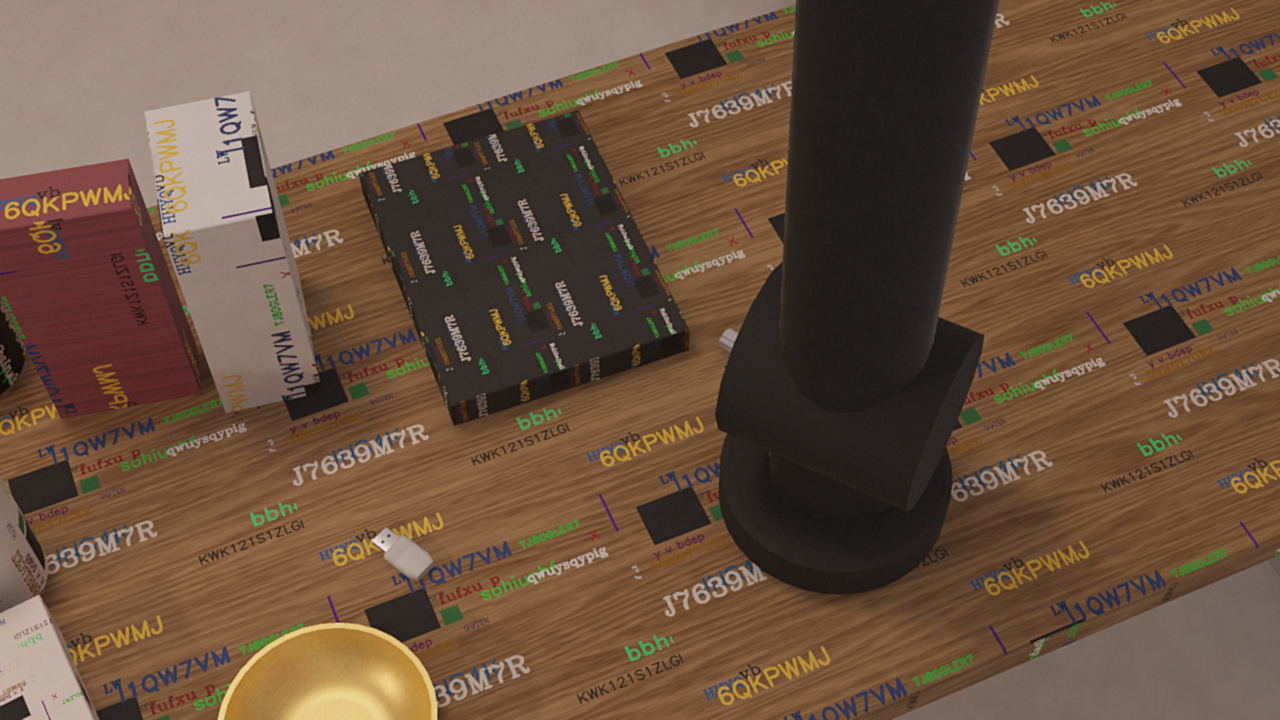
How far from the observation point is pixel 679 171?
1205mm

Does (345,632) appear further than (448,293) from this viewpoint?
No

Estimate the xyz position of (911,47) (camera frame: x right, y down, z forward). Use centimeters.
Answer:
(10.3, -11.9, 66.6)

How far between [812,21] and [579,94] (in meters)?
0.576

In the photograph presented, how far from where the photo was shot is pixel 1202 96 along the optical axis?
4.078ft

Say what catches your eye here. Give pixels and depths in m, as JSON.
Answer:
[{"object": "box", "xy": [521, 266], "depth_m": 1.127}]

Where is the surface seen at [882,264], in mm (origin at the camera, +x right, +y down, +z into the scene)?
(109, -43, 789)

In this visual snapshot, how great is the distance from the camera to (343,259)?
1.162 m

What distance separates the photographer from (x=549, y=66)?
228.5cm

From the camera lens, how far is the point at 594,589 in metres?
1.018

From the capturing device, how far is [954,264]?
1.156m

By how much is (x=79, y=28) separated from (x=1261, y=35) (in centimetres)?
161.0

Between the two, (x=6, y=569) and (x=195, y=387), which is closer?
(x=6, y=569)

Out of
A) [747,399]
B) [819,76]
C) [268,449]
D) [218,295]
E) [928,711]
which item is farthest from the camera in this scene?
[928,711]

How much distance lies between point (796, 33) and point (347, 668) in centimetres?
46.4

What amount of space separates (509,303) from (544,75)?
1.213 metres

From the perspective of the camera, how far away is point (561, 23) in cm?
233.1

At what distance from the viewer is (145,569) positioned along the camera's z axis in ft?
3.370
